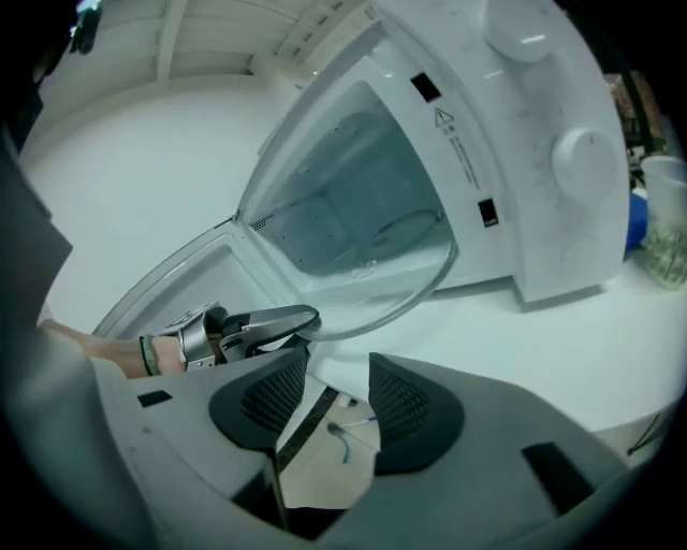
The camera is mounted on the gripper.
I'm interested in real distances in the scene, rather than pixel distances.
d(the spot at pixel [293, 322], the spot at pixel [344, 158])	14.0 inches.
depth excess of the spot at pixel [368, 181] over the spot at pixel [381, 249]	2.7 inches.
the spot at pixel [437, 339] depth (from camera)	5.6 inches.
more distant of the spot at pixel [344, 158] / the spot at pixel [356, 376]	The spot at pixel [344, 158].
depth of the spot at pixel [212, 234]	9.4 inches.
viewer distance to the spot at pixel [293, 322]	6.7 inches.
